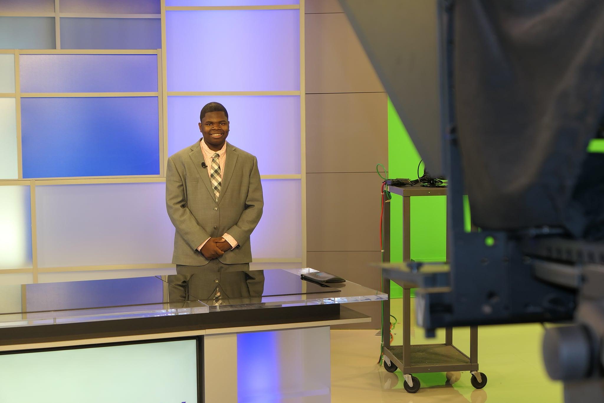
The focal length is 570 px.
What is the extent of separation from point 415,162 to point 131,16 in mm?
2663

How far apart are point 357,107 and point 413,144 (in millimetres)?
3910

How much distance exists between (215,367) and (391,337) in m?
2.55

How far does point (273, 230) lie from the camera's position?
4.44m

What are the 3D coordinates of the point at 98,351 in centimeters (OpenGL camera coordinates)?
(-67, -49, -188)

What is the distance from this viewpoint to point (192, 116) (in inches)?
173

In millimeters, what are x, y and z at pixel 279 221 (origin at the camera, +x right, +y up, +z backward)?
(-175, -153, -4453)

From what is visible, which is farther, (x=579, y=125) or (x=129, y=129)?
(x=129, y=129)

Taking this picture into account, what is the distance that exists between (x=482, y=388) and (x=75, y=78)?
11.6 ft

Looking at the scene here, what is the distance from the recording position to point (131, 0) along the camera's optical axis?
14.6 ft

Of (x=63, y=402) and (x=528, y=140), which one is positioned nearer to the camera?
(x=528, y=140)

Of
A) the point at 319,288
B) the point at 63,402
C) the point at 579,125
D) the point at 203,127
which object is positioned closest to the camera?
the point at 579,125

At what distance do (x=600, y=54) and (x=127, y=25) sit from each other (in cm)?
430

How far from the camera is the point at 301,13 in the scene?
434 cm

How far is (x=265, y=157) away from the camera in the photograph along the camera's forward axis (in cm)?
448

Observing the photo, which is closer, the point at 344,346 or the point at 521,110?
the point at 521,110

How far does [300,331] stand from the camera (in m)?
2.12

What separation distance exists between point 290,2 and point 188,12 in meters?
0.79

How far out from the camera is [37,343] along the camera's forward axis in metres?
1.77

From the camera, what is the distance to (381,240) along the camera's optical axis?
438 centimetres

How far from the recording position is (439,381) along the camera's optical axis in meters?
3.67

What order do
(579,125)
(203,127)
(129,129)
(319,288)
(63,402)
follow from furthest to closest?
(129,129), (203,127), (319,288), (63,402), (579,125)

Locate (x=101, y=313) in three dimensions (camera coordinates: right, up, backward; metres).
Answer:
(-0.64, -0.36, -1.83)
